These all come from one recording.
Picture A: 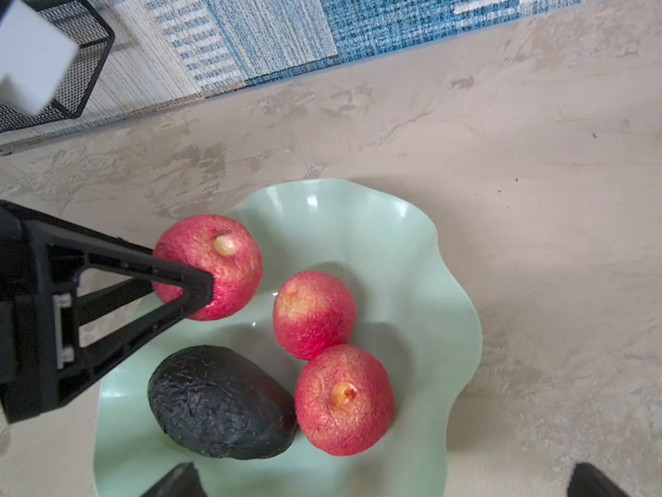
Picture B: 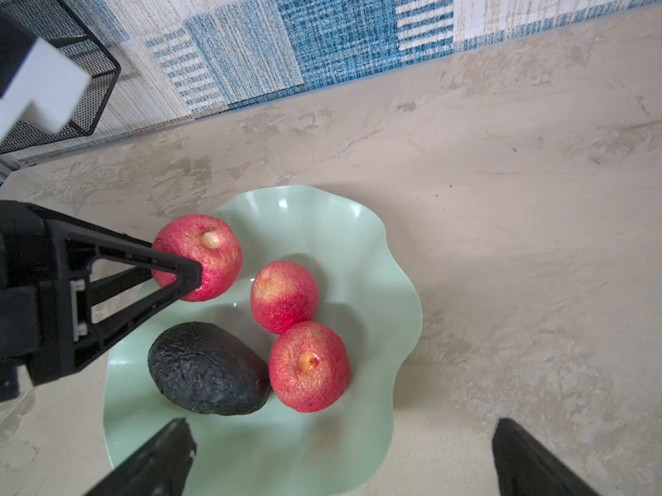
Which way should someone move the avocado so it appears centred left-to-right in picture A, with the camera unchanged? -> right
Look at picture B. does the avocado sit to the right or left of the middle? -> left
